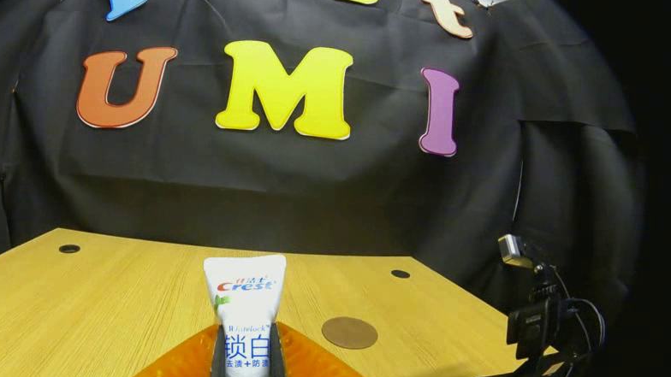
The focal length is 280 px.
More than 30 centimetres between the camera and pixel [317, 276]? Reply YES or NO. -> YES
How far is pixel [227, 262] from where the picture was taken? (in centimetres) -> 16.0 centimetres
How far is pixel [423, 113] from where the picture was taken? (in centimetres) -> 74.5 centimetres
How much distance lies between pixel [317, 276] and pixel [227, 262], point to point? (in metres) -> 0.419 metres
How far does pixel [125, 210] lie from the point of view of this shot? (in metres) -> 0.532 metres
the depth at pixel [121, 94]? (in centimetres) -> 52.1 centimetres
